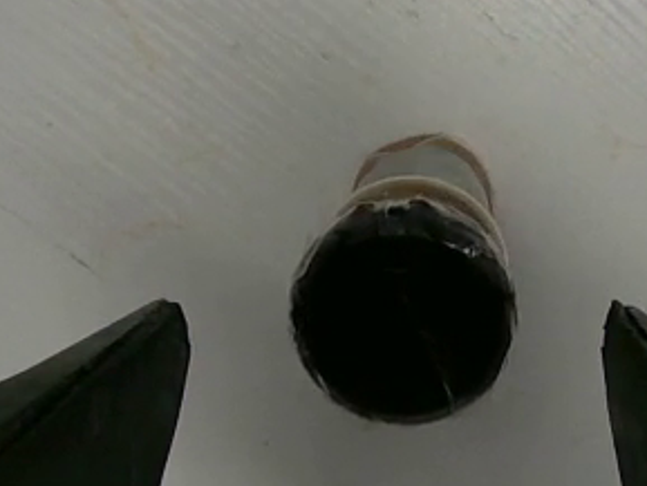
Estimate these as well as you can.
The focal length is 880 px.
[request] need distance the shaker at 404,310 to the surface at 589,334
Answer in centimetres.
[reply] Approximately 12.6 cm.
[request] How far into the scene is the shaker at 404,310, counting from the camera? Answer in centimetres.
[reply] Approximately 15.2 cm.
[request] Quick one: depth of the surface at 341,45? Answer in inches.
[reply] Approximately 9.7 in.
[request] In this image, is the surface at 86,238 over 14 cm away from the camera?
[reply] Yep.
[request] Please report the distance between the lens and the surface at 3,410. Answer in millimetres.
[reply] Approximately 100 mm.
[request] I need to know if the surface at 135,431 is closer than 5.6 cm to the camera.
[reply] Nope.
